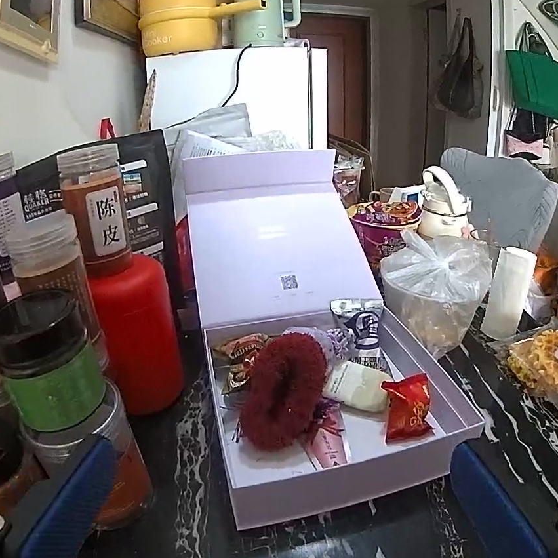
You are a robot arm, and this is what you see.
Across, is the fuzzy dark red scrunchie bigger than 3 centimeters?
yes
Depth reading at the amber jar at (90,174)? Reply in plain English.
The distance from the camera to the amber jar at (90,174) is 30.4 centimeters.
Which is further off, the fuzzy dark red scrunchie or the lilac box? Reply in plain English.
From the camera's viewpoint, the farther of the fuzzy dark red scrunchie and the lilac box is the lilac box.
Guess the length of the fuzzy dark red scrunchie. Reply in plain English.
From one end to the other, the fuzzy dark red scrunchie is roughly 10.7 centimeters.
